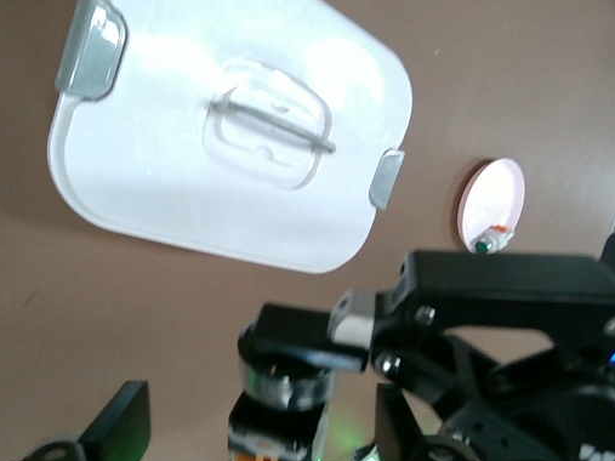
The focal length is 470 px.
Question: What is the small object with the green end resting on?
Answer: a small pale pink round dish

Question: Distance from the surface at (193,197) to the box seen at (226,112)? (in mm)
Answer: About 75 mm

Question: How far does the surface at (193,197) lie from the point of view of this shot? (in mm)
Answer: About 387 mm

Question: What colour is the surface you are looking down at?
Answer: brown

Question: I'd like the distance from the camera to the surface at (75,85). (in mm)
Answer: About 314 mm

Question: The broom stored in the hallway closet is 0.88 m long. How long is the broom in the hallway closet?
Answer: 0.88 m

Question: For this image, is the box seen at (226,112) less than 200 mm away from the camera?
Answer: No

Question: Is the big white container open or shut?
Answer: The big white container is shut.

